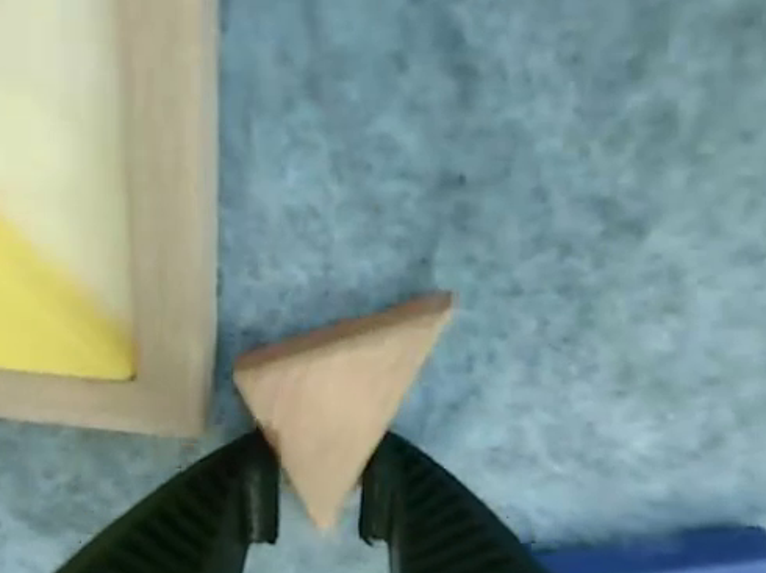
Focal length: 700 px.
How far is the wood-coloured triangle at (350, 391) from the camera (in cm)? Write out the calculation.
Real size ≈ 2.1 cm
Edges: (271, 345), (394, 416)
Apparent size = √((394 − 271)² + (416 − 345)²) = 142 px
Depth = focal length × real size ÷ apparent size = 700 × 2.1 ÷ 142 = 10.4 cm
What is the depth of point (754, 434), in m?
0.110
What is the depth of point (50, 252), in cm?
10.4
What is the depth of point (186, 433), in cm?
11.4
